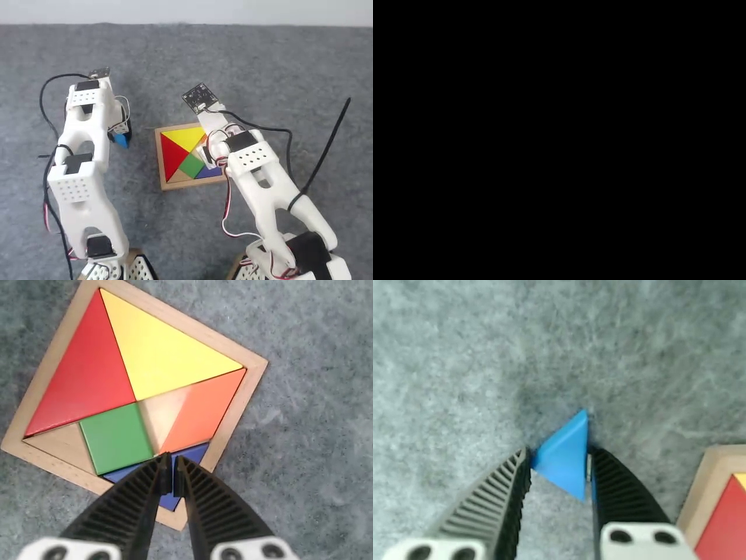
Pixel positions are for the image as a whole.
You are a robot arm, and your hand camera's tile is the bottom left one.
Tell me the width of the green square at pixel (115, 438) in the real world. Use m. About 0.036 m.
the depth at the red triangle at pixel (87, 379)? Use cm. About 16.6 cm.
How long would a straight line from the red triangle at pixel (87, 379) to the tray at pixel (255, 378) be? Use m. About 0.107 m.
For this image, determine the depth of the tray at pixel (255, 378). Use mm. About 172 mm.
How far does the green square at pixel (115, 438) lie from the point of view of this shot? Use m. About 0.167 m.
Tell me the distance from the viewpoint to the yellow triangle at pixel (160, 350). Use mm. About 165 mm.
